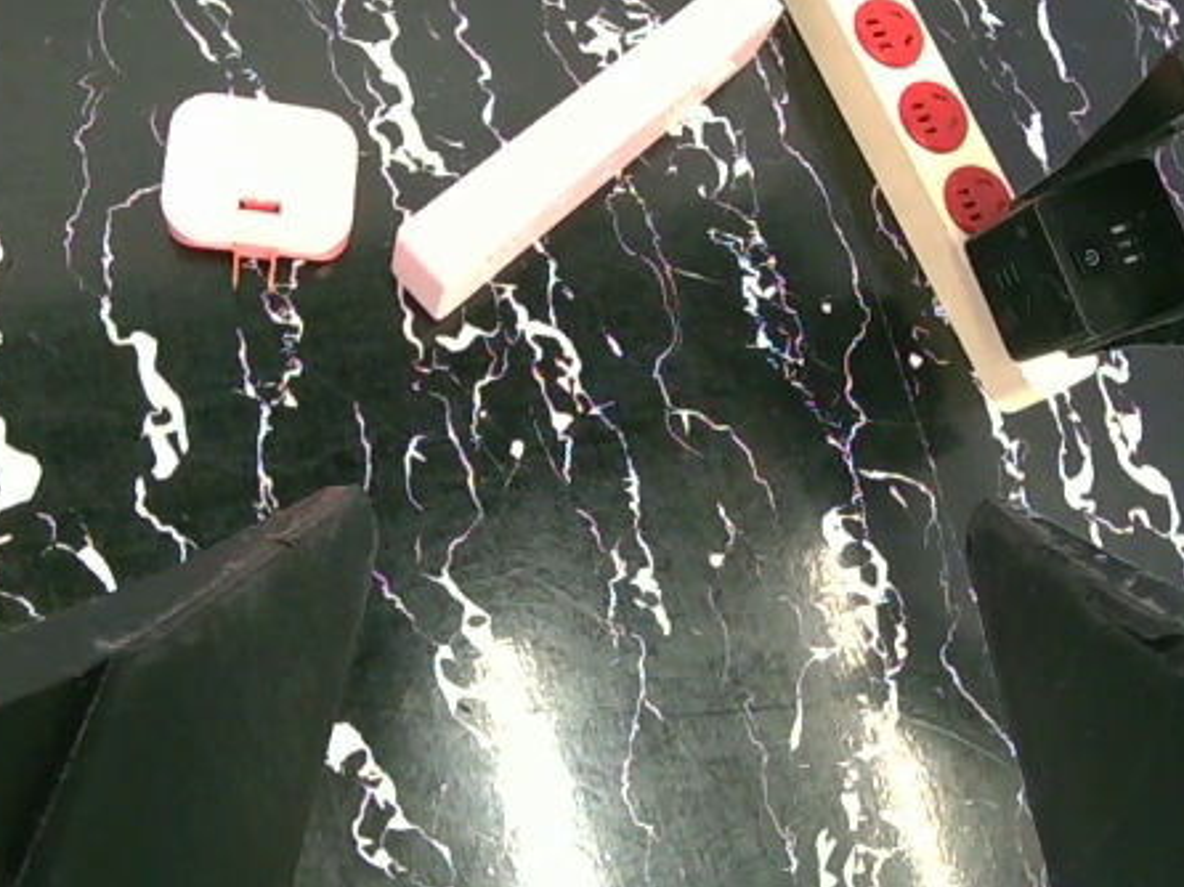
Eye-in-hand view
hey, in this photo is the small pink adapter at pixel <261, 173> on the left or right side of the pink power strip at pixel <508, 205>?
Left
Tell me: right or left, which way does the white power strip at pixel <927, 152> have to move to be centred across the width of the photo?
Left
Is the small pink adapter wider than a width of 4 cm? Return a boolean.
True
